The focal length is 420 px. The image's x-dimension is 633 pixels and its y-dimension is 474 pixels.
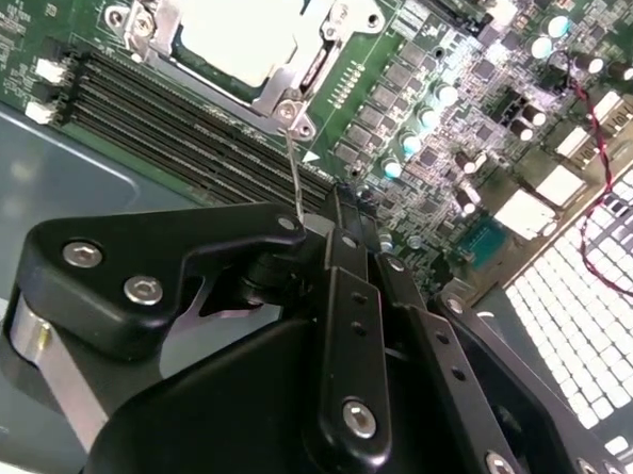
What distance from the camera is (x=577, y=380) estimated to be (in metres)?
0.148

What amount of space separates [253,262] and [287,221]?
0.61 inches

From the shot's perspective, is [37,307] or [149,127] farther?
[149,127]

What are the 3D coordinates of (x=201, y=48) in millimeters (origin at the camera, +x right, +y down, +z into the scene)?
(-48, -79, 177)

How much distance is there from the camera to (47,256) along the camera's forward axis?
0.068 m

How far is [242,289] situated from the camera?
107 mm

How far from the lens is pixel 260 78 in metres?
0.184

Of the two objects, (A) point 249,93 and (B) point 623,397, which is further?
(A) point 249,93

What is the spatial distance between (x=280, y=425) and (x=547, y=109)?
0.191 metres

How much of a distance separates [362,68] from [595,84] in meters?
0.102

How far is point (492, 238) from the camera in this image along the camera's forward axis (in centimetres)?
21.8

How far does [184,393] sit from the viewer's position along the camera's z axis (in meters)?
0.062

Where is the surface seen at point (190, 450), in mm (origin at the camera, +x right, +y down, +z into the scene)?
(-16, 28, 55)

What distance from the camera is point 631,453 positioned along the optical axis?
0.404 ft

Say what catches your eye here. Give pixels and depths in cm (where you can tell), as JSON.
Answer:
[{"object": "thin wire locking lever", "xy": [294, 167]}, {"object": "cpu cover", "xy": [294, 88], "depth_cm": 18.9}]

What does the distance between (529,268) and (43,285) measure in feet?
0.625

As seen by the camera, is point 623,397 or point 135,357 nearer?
point 135,357

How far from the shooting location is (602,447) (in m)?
0.085
